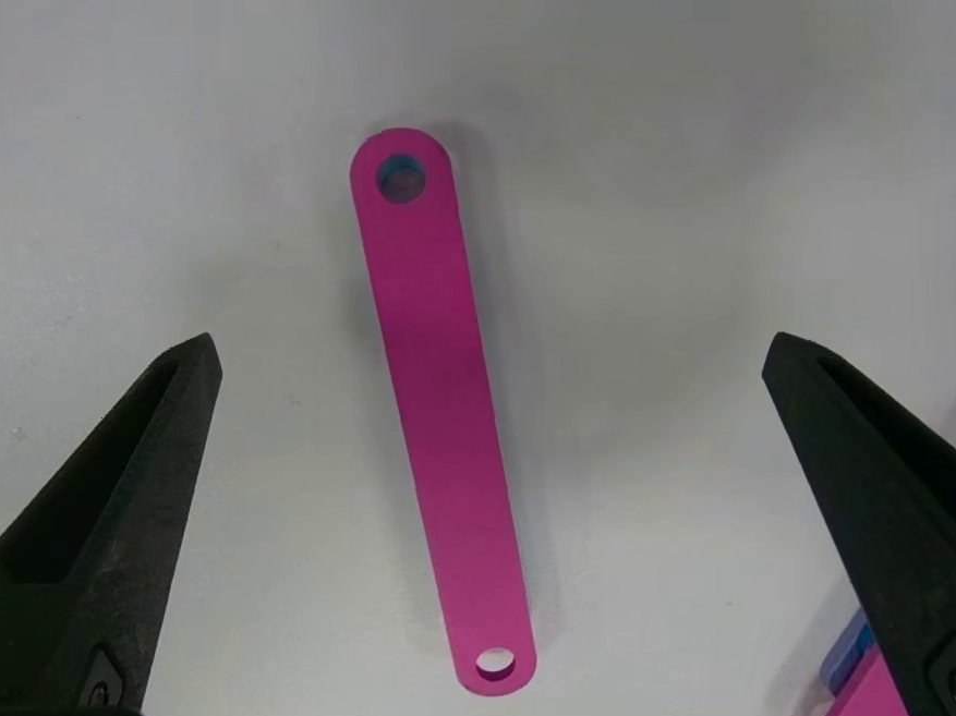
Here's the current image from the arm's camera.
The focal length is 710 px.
Question: The pink bar located at x=414, y=246 length?
[A] 13.0 centimetres
[B] 7.8 centimetres
Answer: A

Question: From this photo, how wide is the pink bar located at x=414, y=246?
Answer: 2.0 centimetres

Question: the depth at the pink bar located at x=414, y=246?
[A] 34.8 centimetres
[B] 22.0 centimetres
[C] 13.9 centimetres
Answer: C

